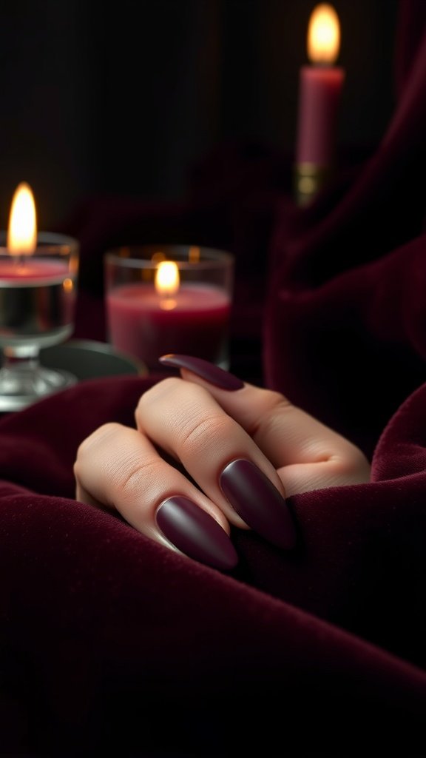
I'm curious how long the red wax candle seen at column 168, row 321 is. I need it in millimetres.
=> My estimate is 59 millimetres.
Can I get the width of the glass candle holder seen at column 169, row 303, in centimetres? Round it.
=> My estimate is 6 centimetres.
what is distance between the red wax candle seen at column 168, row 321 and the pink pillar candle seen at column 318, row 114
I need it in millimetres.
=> Around 177 millimetres.
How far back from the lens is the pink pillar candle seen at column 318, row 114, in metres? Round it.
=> The camera is 0.75 metres from the pink pillar candle seen at column 318, row 114.
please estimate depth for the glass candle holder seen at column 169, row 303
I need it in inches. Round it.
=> 26 inches or so.
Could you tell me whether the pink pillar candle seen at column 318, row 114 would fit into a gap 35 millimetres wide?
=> yep
